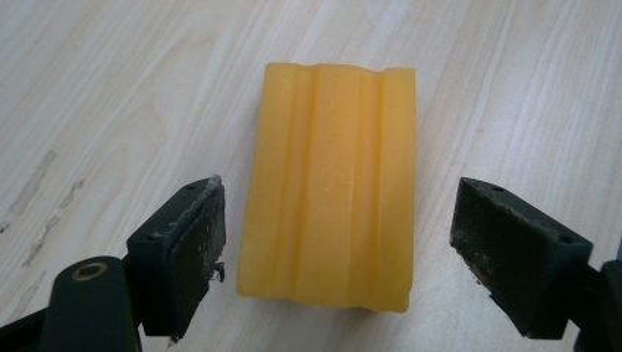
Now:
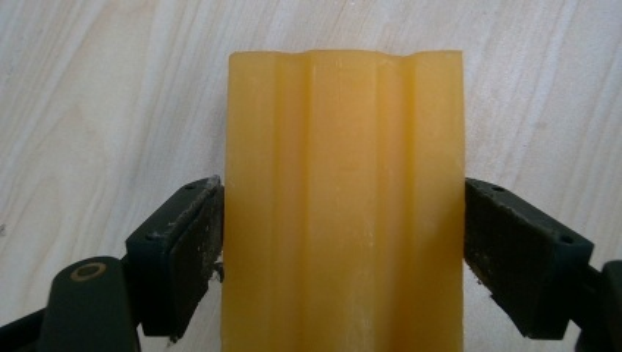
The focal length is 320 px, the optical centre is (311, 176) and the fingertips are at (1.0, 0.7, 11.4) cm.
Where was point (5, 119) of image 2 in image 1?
[99, 108]
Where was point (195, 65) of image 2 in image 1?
[239, 78]
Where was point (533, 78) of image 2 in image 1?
[473, 98]
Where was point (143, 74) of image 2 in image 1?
[201, 83]
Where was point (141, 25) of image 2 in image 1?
[204, 51]
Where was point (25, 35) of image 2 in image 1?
[124, 55]
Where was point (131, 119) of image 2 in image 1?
[188, 111]
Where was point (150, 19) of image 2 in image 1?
[211, 48]
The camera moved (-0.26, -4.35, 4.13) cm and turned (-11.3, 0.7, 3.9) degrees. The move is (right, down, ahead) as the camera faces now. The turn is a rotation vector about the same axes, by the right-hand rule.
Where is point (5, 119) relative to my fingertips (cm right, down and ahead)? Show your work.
In image 1: (99, 108)
Lens distortion: small
Corrected for the turn = (99, 108) rotated by (11.3, -0.7, -3.9) degrees = (74, 54)
Disparity in x = 74 - 5 = 69 px
Pixels from centre = 74 - 311 = -237 px
Depth = (focal length · move right - pixels from centre · move ahead) / disparity = (320 · (-0.26) - (-237) · 4.13) / 69 = (-83.2 - (-978.81)) / 69 = 895.61 / 69 = 13.0 cm
Right of the camera ≈ -12.6 cm
Down from the camera ≈ -2.3 cm
From the fingertips = (right, down, depth) - fingertips = (-12.6, -2.3, 13.0) - (1.0, 0.7, 11.4) = (-13.6, -3.0, 1.6) cm
Between the fingers? no
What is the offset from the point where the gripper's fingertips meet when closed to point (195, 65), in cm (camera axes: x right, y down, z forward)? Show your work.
In image 1: (239, 78)
Lens distortion: small
Corrected for the turn = (239, 78) rotated by (11.3, -0.7, -3.9) degrees = (219, 9)
Disparity in y = 9 - 65 = -56 px
Pixels from centre = 9 - 176 = -167 px
Depth = (focal length · move down - pixels from centre · move ahead) / disparity = (320 · (-4.35) - (-167) · 4.13) / (-56) = (-1392 - (-689.71)) / (-56) = -702.29 / (-56) = 12.5 cm
Right of the camera = (x - centre x) · depth / focal length = (195 - 311) · 12.5 / 320 = -4.5 cm
Down from the camera = (y - centre y) · depth / focal length = (65 - 176) · 12.5 / 320 = -4.3 cm
From the fingertips = (right, down, depth) - fingertips = (-4.5, -4.3, 12.5) - (1.0, 0.7, 11.4) = (-5.5, -5.0, 1.1) cm
Between the fingers? no
